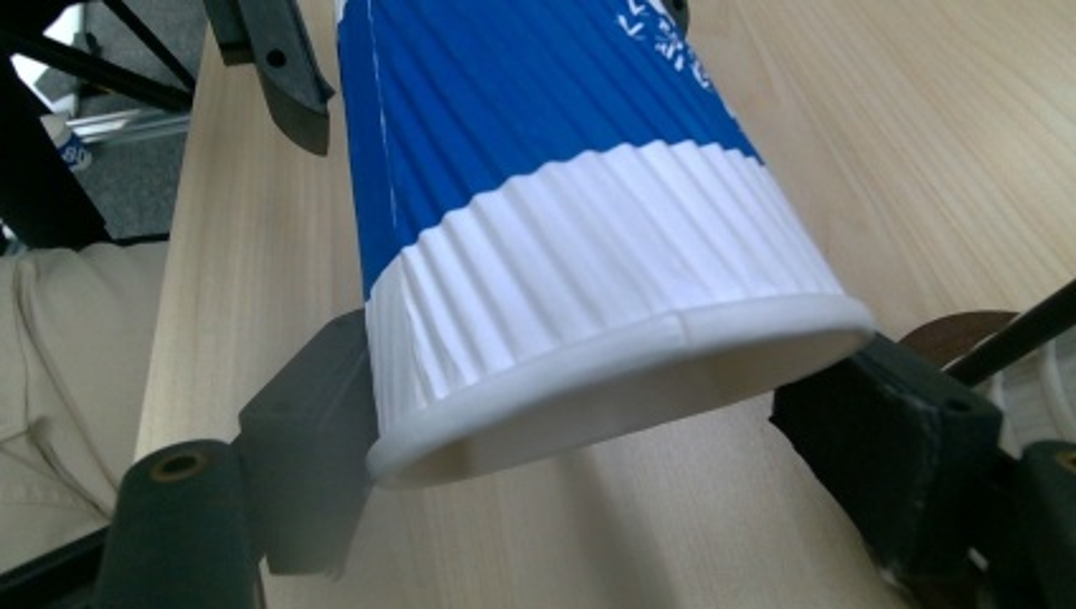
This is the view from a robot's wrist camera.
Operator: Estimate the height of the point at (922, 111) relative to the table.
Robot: It's 0.000 metres up.
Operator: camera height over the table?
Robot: The camera is at 0.164 metres.
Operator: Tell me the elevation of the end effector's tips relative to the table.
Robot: The drop is 0.062 metres.
